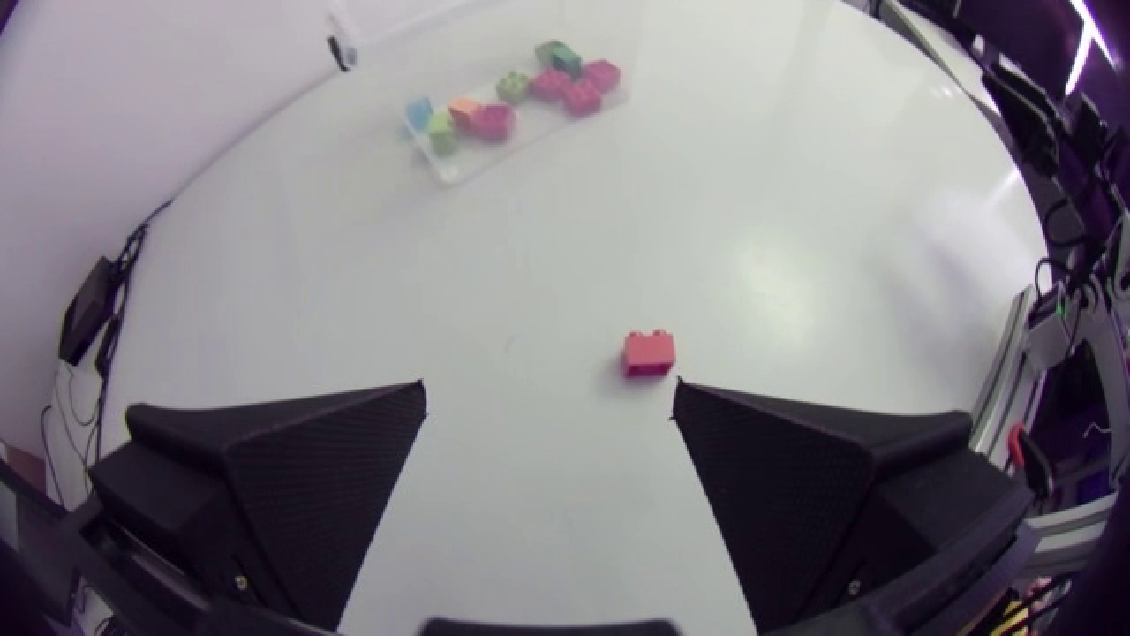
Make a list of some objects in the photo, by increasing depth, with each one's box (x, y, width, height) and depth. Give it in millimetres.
red toy brick: [623, 330, 51, 46], 243 mm
clear plastic tray: [348, 0, 298, 184], 245 mm
blue toy brick: [406, 97, 27, 35], 282 mm
orange toy brick: [448, 97, 34, 35], 300 mm
green toy brick: [496, 71, 34, 33], 307 mm
green toy brick: [551, 46, 32, 35], 307 mm
green toy brick: [427, 111, 30, 44], 311 mm
red toy brick: [530, 67, 42, 34], 324 mm
red toy brick: [473, 104, 43, 37], 329 mm
red toy brick: [583, 60, 39, 34], 347 mm
red toy brick: [563, 80, 39, 35], 361 mm

